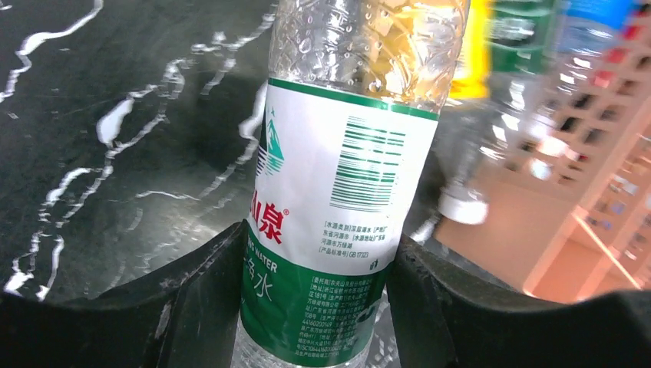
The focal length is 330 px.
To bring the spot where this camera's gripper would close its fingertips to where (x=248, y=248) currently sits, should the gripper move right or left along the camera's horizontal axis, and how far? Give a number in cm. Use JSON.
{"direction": "left", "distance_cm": 2.3}

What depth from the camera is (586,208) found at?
222 millimetres

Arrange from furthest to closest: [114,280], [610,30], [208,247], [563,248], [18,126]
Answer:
[563,248]
[610,30]
[114,280]
[18,126]
[208,247]

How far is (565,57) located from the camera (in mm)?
231

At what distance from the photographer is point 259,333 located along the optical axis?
11.6 cm

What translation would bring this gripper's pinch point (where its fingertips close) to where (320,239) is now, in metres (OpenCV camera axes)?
(0.002, -0.003, -0.048)

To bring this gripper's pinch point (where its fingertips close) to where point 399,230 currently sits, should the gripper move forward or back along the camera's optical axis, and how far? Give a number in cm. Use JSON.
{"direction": "back", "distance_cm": 3.8}

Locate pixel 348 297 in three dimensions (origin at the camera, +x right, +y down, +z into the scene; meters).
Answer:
(0.010, 0.036, 0.109)

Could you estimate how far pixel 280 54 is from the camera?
0.329 feet

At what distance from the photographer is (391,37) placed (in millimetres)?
86

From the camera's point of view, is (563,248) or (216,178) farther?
(563,248)

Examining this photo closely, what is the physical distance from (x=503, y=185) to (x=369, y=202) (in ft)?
0.715

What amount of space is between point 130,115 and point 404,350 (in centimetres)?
16.8

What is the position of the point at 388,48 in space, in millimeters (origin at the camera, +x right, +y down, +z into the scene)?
(18, -36, 87)

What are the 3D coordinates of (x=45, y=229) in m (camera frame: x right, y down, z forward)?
(-0.143, 0.022, 0.171)

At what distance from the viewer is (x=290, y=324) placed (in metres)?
0.110

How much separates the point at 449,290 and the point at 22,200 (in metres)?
0.199

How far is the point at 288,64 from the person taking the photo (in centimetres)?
9.8

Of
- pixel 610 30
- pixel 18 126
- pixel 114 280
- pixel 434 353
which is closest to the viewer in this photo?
pixel 434 353

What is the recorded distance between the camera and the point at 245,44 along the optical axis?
0.605 ft

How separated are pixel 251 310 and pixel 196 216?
0.339 ft

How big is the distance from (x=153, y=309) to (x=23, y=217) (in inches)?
6.29

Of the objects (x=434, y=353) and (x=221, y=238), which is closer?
(x=434, y=353)

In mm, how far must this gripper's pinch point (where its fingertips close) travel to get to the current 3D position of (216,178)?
83

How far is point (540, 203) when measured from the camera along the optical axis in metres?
0.241

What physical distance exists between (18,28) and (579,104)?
0.347 m

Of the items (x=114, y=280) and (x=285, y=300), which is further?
(x=114, y=280)
